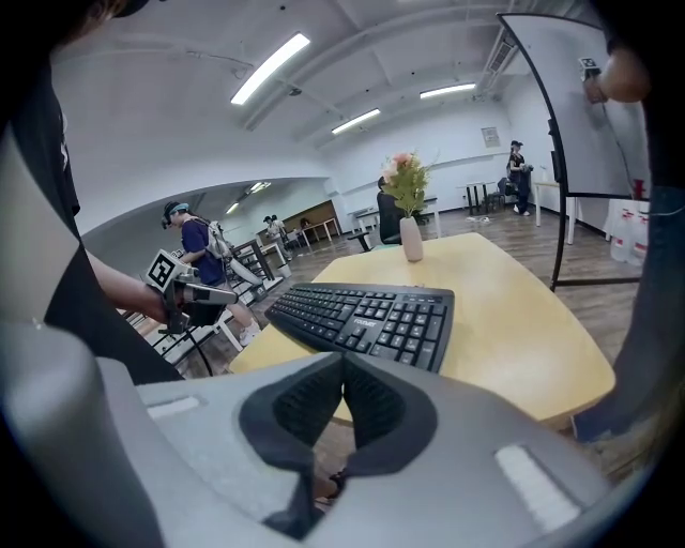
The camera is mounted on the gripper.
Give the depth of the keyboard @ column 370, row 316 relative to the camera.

Close to 0.25 m.

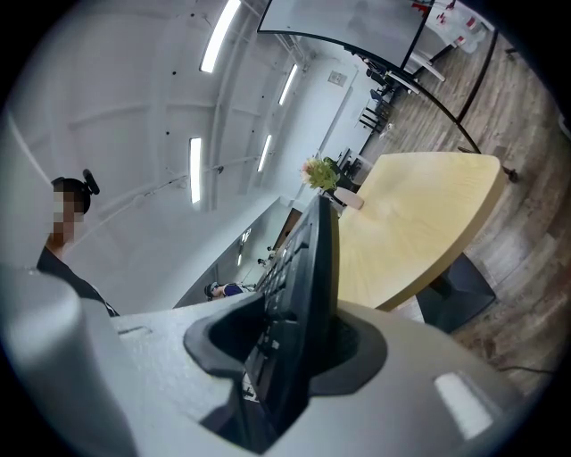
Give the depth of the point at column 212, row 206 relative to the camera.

Close to 3.97 m.

